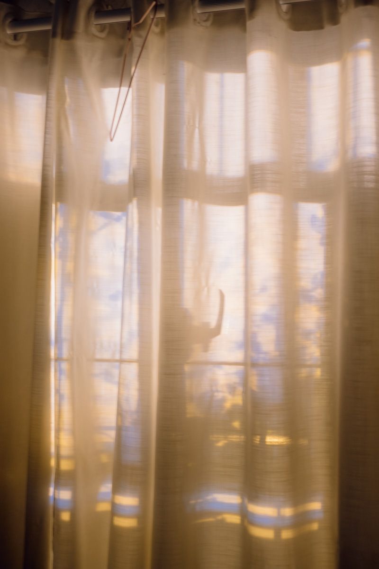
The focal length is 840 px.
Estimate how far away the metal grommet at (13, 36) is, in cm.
167.0
